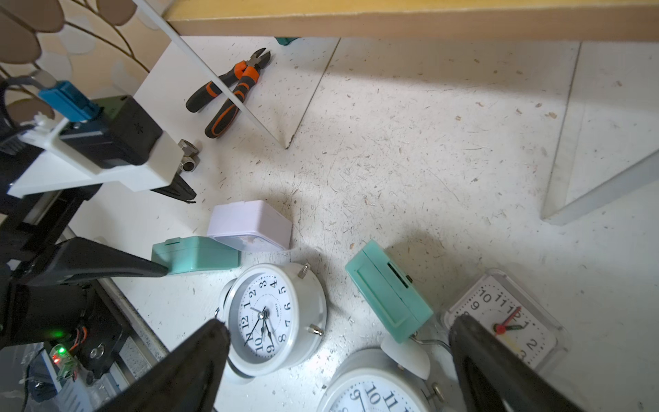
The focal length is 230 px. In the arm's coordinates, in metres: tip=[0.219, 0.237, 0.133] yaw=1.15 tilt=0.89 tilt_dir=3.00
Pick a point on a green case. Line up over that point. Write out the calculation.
Green case: at (394, 299)
Spot straight below the gripper: (381, 316)
Offset right in the image ≈ 0.018 m
Offset up in the image ≈ 0.012 m
Image right, in the arm's axes = (cos(yaw), sin(yaw)) = (cos(1.15), sin(1.15)) = (0.408, 0.913)
Image up, in the arm's axes = (-sin(yaw), cos(yaw)) = (-0.913, 0.408)
Move = offset right × image right + offset up × image up = 0.018 × (0.408, 0.913) + 0.012 × (-0.913, 0.408) = (-0.004, 0.021) m
New position = tip + move = (0.219, 0.237) + (-0.004, 0.021) = (0.215, 0.258) m
Distance to move = √((-0.004)² + 0.021²) = 0.021 m
Lined up already (within 0.02 m)? 0.021 ≥ 0.02, so no
